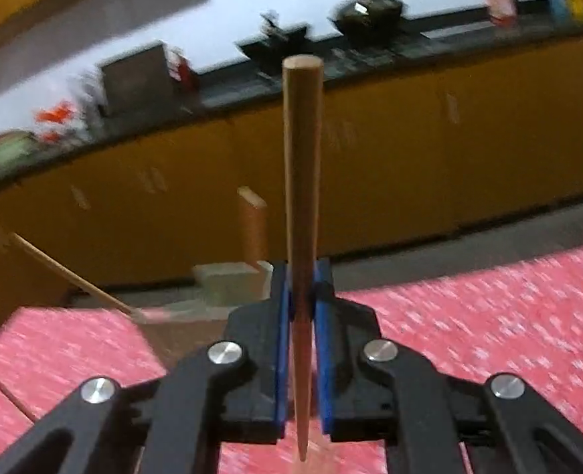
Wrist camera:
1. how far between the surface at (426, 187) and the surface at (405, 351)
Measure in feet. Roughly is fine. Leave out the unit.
5
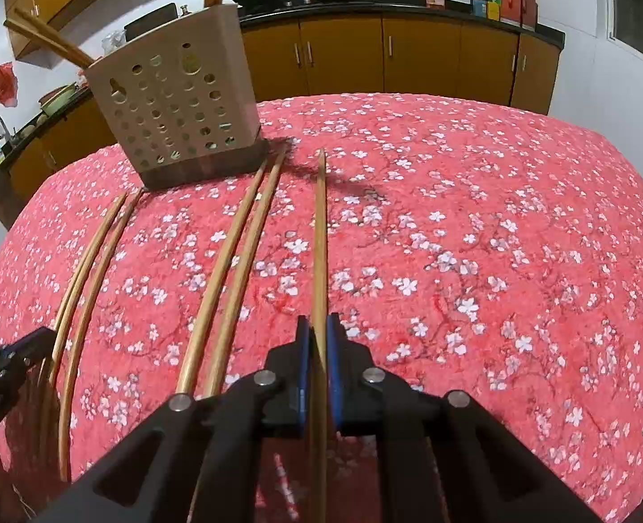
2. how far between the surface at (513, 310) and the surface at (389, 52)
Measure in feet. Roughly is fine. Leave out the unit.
4
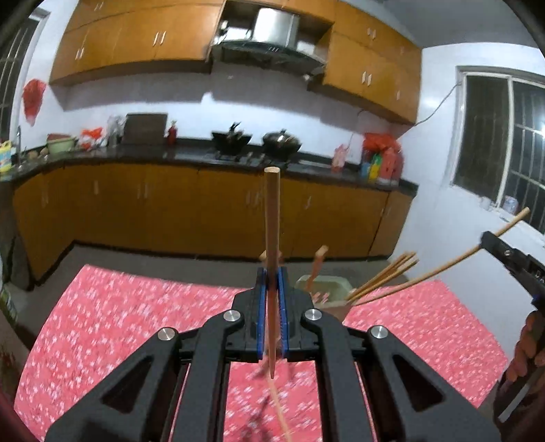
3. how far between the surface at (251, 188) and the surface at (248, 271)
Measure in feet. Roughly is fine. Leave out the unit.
2
